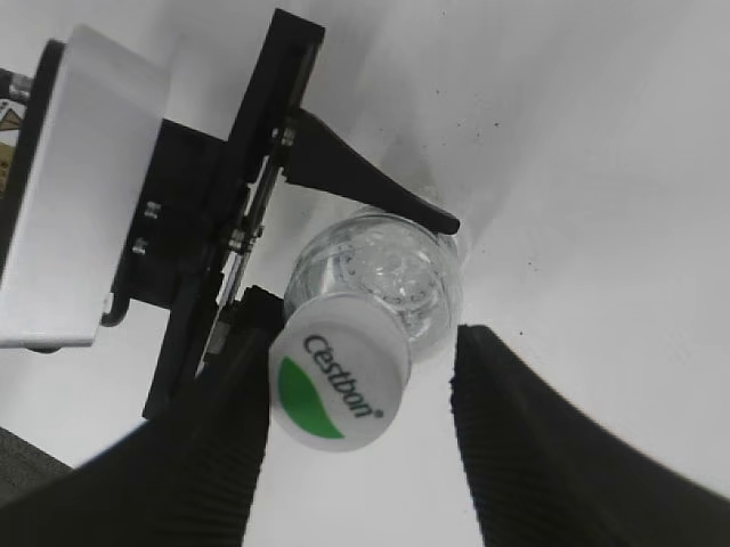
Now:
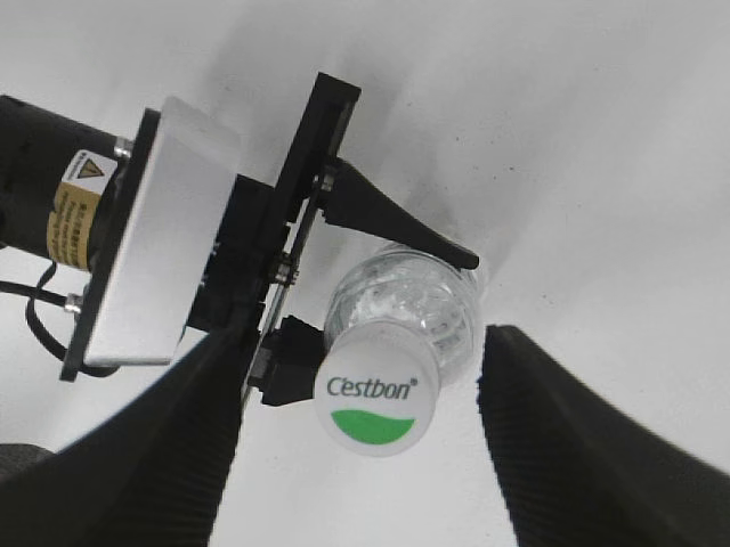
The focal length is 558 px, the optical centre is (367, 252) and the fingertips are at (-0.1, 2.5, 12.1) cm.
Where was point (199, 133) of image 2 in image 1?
[113, 69]
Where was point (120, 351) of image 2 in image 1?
[29, 331]
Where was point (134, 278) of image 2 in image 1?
[39, 245]
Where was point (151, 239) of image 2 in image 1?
[56, 196]
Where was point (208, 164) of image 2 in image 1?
[124, 107]
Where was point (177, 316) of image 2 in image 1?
[96, 288]
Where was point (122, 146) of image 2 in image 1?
[19, 85]
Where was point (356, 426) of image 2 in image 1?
[310, 418]
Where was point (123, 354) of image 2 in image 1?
[34, 334]
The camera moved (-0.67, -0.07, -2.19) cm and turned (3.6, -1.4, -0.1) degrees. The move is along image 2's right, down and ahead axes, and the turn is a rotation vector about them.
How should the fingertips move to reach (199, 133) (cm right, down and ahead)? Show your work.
Same point in image 1: (113, 69)
Lens distortion: small
With the camera's turn undone = (113, 69) rotated by (-3.6, 1.4, 0.1) degrees = (134, 108)
Parallax in x = 134 - 199 = -65 px
Pixels from centre = 134 - 367 = -233 px
Depth = (focal length × move right - pixels from centre × move ahead) / parallax = (558 × (-0.67) - (-233) × (-2.19)) / (-65) = (-373.86 - 510.27) / (-65) = -884.13 / (-65) = 13.6 cm
Right of the camera = (x - centre x) × depth / focal length = (199 - 367) × 13.6 / 558 = -4.1 cm
Down from the camera = (y - centre y) × depth / focal length = (133 - 252) × 13.6 / 558 = -2.9 cm
From the fingertips = (right, down, depth) - fingertips = (-4.1, -2.9, 13.6) - (-0.1, 2.5, 12.1) = (-4.0, -5.4, 1.5) cm
Between the fingers? no
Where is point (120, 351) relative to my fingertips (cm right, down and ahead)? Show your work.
Same point in image 1: (29, 331)
Lens distortion: small
With the camera's turn undone = (29, 331) rotated by (-3.6, 1.4, 0.1) degrees = (44, 365)
Parallax in x = 44 - 120 = -76 px
Pixels from centre = 44 - 367 = -323 px
Depth = (focal length × move right - pixels from centre × move ahead) / parallax = (558 × (-0.67) - (-323) × (-2.19)) / (-76) = (-373.86 - 707.37) / (-76) = -1081.23 / (-76) = 14.2 cm
Right of the camera = (x - centre x) × depth / focal length = (120 - 367) × 14.2 / 558 = -6.3 cm
Down from the camera = (y - centre y) × depth / focal length = (351 - 252) × 14.2 / 558 = 2.5 cm
From the fingertips = (right, down, depth) - fingertips = (-6.3, 2.5, 14.2) - (-0.1, 2.5, 12.1) = (-6.2, 0.0, 2.1) cm
Between the fingers? no
